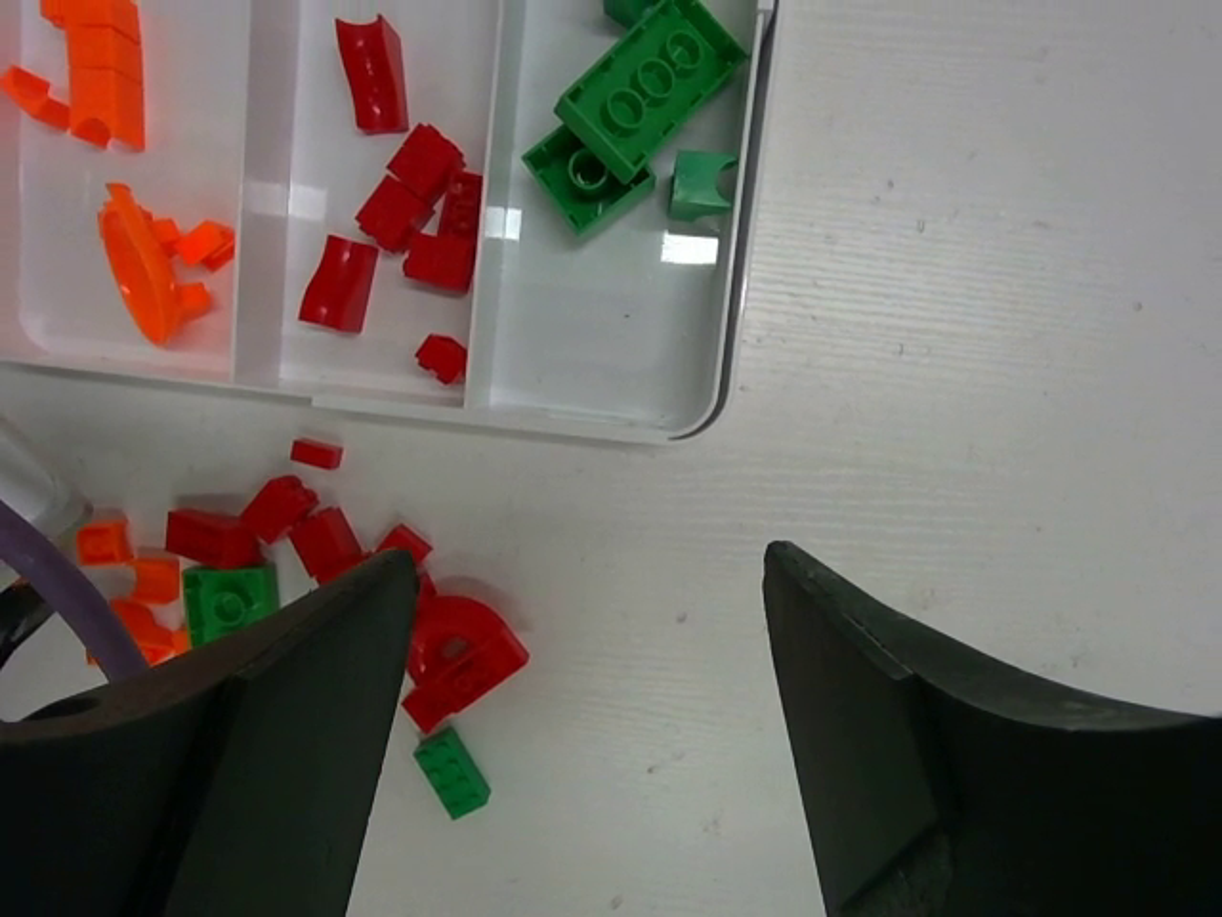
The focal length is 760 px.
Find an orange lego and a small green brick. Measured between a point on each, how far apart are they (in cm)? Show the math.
Orange lego: pixel (104, 543), depth: about 28.8 cm
Small green brick: pixel (443, 755), depth: about 29.1 cm
Gap in the image plane: about 15.5 cm
Depth gap = 29.1 - 28.8 = 0.3 cm
Distance = sqrt(gap in the image plane^2 + depth gap^2) = sqrt(15.5^2 + 0.3^2) = 15.5 cm
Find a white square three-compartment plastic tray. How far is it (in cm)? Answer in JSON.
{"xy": [604, 335], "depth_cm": 27.5}
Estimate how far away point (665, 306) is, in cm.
27.3
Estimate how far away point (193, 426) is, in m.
0.289
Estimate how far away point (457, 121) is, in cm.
26.6
